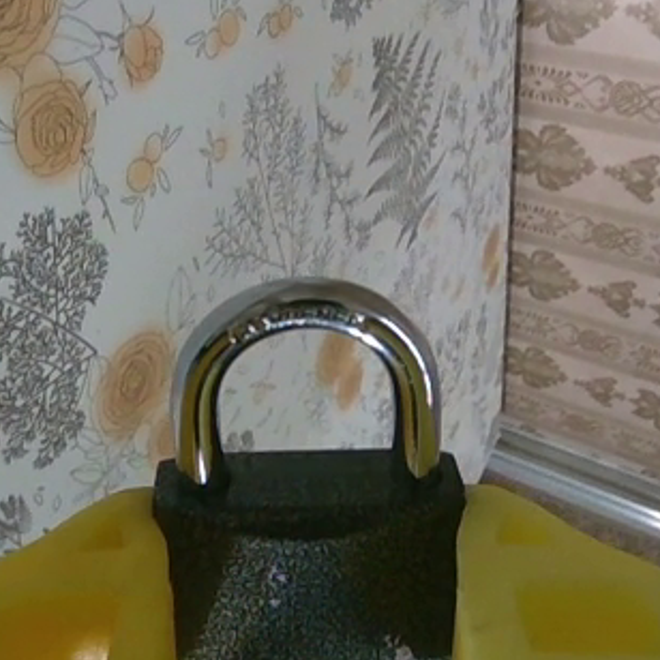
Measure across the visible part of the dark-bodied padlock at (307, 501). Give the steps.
Actual size ~ 3.3 cm
Opposite edges: (155, 501), (463, 501)
Size in pixels = 463 - 155 = 308 px
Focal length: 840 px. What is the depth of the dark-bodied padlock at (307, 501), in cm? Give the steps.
Distance = focal length * actual size / size in pixels = 840 * 3.3 / 308 = 9.0 cm
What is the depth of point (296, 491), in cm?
8.9
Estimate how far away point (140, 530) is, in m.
0.083
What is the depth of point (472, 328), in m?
0.694
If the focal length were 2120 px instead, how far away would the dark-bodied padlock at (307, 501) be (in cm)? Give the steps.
Distance = focal length * actual size / size in pixels = 2120 * 3.3 / 308 = 22.7 cm
